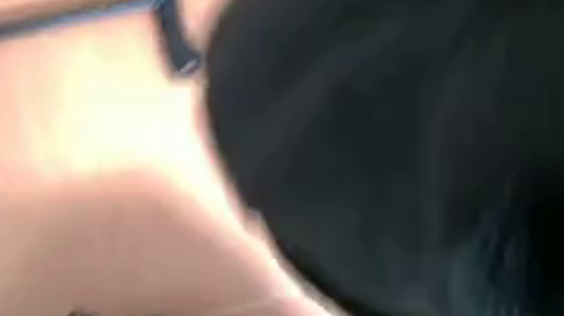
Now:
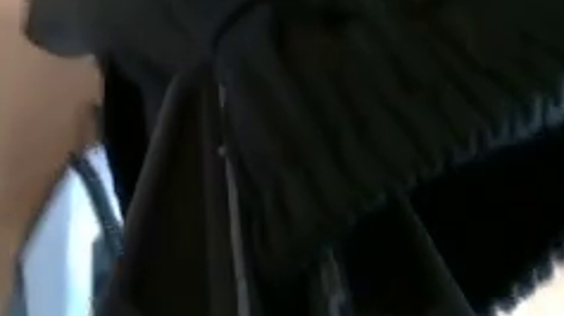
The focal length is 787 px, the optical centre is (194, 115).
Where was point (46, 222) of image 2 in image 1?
out of view
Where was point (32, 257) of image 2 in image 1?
out of view
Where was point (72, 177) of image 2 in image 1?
out of view
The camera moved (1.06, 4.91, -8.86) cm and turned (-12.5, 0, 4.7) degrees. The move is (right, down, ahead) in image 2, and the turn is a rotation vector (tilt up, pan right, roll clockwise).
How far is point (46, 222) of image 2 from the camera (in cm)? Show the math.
Match in image 1: out of view, so can't triangulate
Depth ≈ 98.9 cm
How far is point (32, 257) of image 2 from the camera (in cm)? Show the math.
Match in image 1: out of view, so can't triangulate
Depth ≈ 99.4 cm
